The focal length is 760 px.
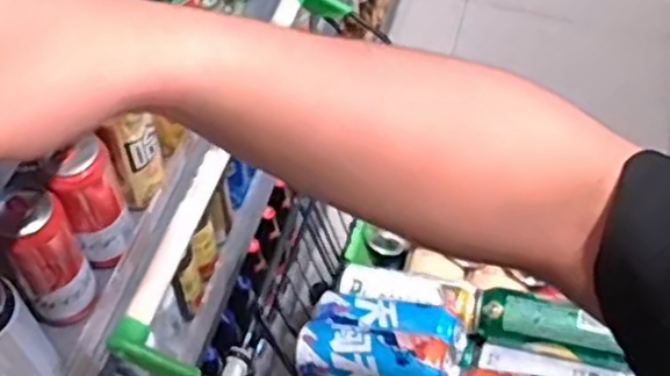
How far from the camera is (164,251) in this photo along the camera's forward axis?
0.740m

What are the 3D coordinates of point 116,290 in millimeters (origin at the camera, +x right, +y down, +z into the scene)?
(-223, 105, 760)

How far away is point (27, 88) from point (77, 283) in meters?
0.501

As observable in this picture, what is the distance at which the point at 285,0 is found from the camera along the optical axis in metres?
0.957

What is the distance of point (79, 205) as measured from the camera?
711 millimetres

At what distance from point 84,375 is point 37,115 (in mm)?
530

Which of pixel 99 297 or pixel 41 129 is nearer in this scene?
pixel 41 129

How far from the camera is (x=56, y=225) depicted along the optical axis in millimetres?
658

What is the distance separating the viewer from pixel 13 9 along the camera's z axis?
0.818ft

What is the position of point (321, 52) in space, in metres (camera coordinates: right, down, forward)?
(-0.006, -0.058, 0.322)

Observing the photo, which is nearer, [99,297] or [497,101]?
[497,101]

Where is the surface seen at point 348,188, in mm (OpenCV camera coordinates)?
(6, 0, 343)

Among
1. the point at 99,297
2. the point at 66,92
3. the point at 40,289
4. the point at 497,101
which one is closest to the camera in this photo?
the point at 66,92

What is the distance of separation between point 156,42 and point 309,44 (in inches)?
3.00

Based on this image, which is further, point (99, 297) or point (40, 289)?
point (99, 297)

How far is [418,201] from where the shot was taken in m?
0.348

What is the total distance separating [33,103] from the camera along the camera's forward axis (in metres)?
0.257

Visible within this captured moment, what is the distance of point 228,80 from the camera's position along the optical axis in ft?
0.923

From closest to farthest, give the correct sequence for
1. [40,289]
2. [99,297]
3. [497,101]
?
[497,101]
[40,289]
[99,297]

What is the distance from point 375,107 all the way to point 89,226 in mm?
485

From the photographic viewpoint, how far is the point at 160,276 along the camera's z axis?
0.727 metres

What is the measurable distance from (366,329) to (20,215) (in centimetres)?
38.7

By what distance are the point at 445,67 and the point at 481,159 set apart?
4.8 centimetres
